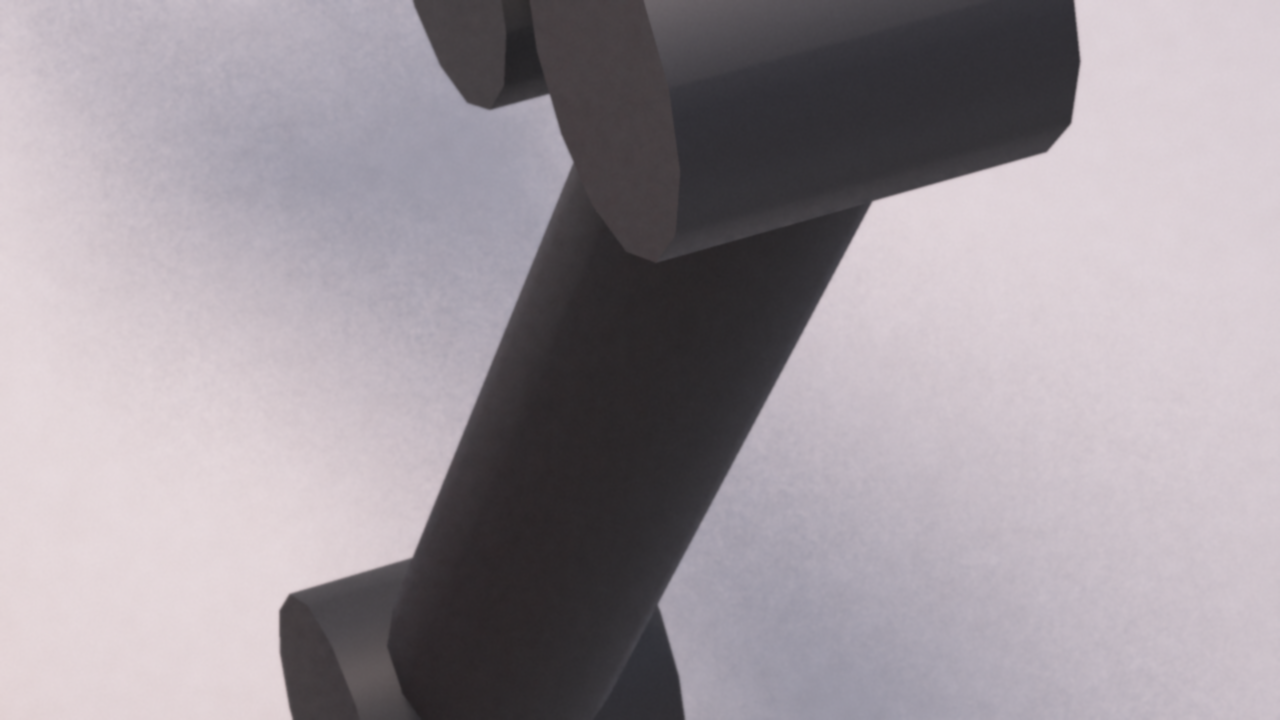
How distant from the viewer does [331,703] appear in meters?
1.459

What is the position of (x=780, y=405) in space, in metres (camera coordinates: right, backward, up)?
(0.042, -1.684, -0.014)

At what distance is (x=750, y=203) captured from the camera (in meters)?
1.084

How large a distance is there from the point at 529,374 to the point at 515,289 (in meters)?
0.444

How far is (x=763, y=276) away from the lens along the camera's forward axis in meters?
1.156

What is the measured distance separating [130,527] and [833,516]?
0.677ft

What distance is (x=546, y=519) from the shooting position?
1294 mm

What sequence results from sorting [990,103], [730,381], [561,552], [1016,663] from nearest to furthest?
[990,103] < [730,381] < [561,552] < [1016,663]

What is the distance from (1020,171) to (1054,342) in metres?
0.060

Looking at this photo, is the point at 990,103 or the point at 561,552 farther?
the point at 561,552

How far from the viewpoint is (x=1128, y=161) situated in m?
1.743

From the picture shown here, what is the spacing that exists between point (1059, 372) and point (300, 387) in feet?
0.750

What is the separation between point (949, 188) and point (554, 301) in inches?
20.77

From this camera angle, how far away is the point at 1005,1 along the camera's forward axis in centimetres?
108.2

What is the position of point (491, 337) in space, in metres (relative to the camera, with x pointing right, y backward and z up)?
(-0.044, -1.683, 0.007)

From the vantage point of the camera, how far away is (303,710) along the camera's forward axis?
1.492 metres

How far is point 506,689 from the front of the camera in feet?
4.570

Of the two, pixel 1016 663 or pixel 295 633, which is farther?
pixel 1016 663

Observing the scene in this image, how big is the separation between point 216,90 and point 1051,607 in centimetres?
29.7

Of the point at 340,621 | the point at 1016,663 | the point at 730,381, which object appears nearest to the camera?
the point at 730,381

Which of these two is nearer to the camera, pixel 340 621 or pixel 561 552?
pixel 561 552

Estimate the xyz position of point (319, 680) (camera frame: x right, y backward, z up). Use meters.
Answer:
(-0.083, -1.465, -0.083)

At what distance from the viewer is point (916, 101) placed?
1.082 metres
